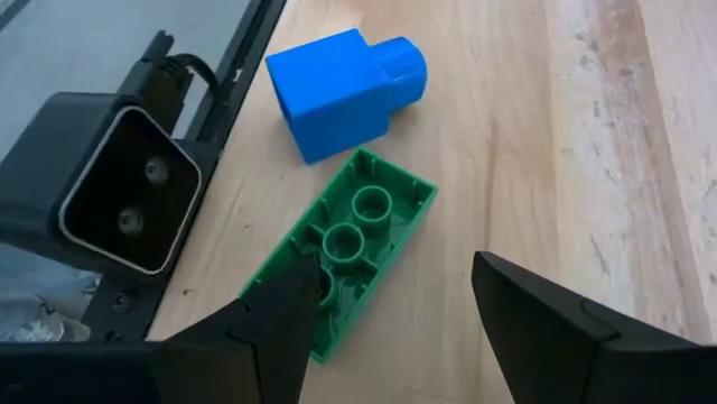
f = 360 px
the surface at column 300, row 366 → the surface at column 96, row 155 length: 0.077m
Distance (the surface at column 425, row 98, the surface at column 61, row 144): 0.131m
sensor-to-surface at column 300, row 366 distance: 0.085m
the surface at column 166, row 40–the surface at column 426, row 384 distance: 0.150m
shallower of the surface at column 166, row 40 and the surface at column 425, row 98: The surface at column 166, row 40
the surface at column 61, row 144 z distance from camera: 0.095m
